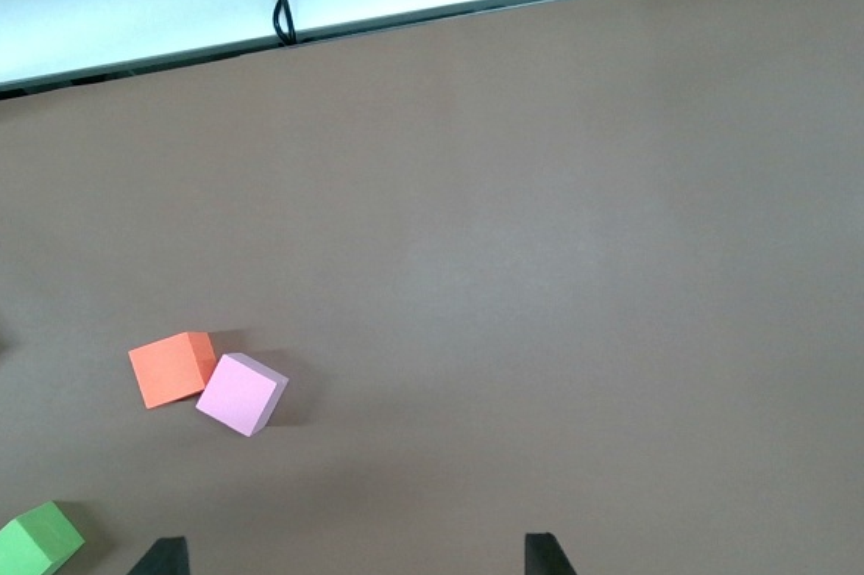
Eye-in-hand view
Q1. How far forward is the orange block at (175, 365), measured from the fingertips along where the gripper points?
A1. 0.39 m

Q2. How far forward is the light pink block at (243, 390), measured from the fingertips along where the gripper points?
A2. 0.38 m

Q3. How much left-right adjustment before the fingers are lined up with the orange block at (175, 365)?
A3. Left by 0.20 m

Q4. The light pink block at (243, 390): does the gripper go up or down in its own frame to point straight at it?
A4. Down

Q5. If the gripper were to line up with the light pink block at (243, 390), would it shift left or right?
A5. Left

